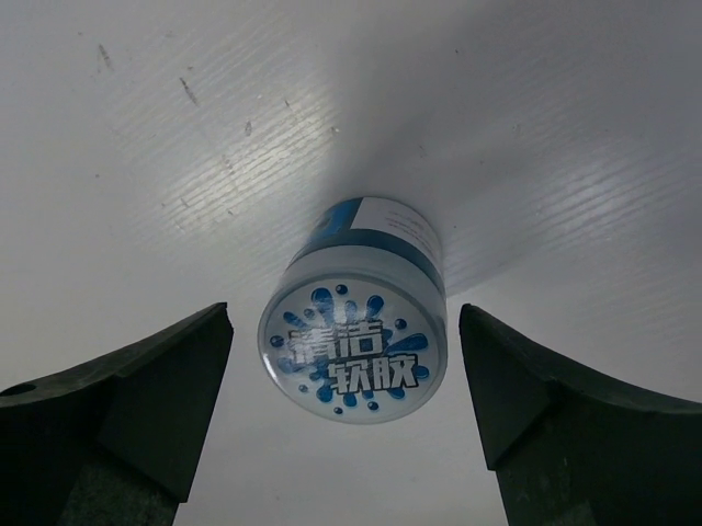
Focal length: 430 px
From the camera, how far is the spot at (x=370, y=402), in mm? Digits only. 150
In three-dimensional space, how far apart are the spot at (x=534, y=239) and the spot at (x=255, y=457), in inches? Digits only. 8.7
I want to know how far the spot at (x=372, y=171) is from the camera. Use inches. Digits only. 7.2
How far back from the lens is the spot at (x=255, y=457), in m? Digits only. 0.280
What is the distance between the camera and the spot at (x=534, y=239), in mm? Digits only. 188
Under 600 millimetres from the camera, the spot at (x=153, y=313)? Yep.
